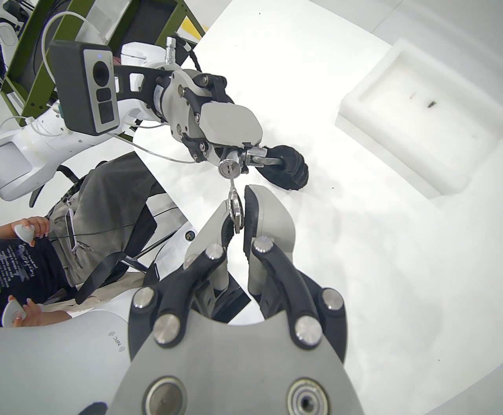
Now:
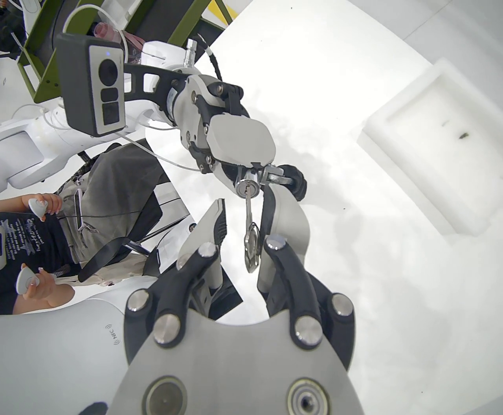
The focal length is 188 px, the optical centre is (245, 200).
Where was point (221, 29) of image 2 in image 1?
[195, 43]
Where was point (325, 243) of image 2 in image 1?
[320, 224]
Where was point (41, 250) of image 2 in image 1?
[35, 275]
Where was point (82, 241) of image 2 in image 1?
[76, 261]
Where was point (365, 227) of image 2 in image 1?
[354, 203]
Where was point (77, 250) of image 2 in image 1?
[72, 271]
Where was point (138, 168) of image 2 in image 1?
[129, 180]
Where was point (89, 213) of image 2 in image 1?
[81, 231]
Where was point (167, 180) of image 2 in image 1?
[159, 191]
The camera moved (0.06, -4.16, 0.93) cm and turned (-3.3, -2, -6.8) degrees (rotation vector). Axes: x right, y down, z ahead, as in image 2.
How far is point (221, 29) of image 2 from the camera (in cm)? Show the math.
Same point in image 1: (195, 43)
Lens distortion: too large to triangulate
Depth by eye: about 99.1 cm
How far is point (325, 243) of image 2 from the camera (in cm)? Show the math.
Same point in image 1: (320, 224)
Lens distortion: small
Corrected for the turn = (320, 224) rotated by (3.3, 2, 6.8) degrees = (324, 222)
Shift in y = 222 - 243 = -21 px
Pixels from centre = 222 - 200 = 22 px
Depth = (focal length * move down - pixels from centre * move ahead) / shift = (188 * (-4.16) - 22 * 0.93) / (-21) = (-782.08 - 20.46) / (-21) = -802.54 / (-21) = 38.2 cm
